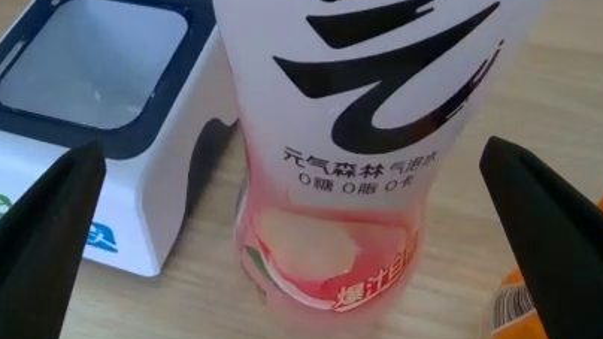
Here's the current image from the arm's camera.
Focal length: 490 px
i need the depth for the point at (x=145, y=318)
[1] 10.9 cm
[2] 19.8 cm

[2]

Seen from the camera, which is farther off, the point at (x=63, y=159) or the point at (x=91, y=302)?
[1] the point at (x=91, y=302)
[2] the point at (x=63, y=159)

[1]

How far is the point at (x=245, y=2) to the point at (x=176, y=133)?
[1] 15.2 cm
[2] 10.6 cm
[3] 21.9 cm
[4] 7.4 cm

[2]

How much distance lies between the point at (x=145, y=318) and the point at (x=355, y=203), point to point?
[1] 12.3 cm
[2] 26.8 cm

[1]

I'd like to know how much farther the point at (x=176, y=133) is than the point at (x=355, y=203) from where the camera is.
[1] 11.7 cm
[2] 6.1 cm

[2]

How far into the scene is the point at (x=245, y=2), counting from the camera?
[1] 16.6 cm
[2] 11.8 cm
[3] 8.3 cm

[3]

